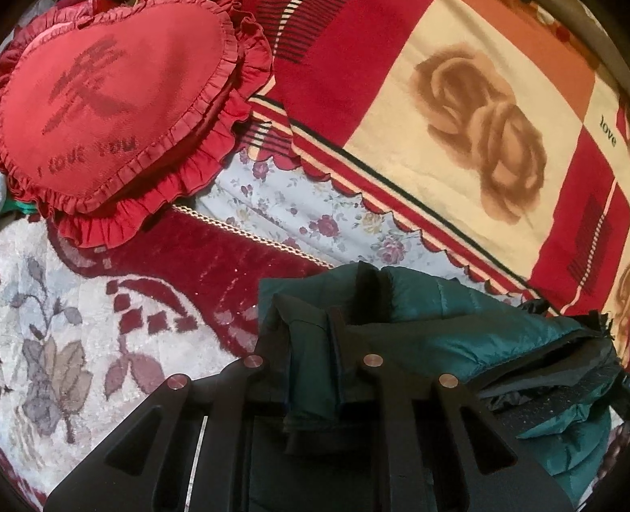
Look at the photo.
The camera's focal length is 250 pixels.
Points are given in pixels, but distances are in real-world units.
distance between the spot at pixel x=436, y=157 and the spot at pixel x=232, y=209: 24 centimeters
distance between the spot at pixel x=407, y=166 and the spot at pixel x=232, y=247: 20 centimeters
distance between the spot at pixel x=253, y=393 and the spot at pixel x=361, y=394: 3 centimeters
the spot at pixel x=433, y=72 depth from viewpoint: 19 centimeters
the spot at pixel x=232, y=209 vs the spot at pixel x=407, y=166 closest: the spot at pixel x=407, y=166
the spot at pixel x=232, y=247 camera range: 26 centimeters
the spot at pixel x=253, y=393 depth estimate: 7 centimeters
